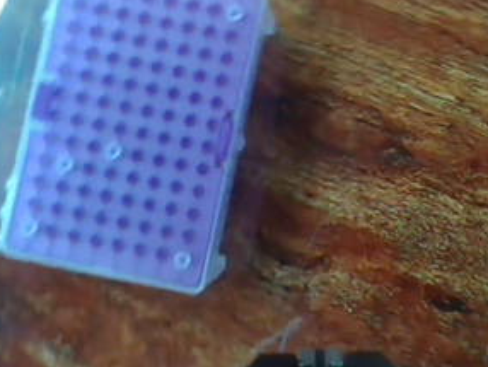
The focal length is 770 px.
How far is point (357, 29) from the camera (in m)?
0.347
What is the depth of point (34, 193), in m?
0.305
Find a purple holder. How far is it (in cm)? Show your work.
Location: (118, 188)
Opposite edges: (31, 100), (243, 145)
Span in the image = sqrt((243 - 31)**2 + (145 - 100)**2) = 217 px
Physical span ~ 8.6 cm
Distance = focal length * physical span / span in the image = 770 * 8.6 / 217 = 30.5 cm
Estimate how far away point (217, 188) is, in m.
0.302
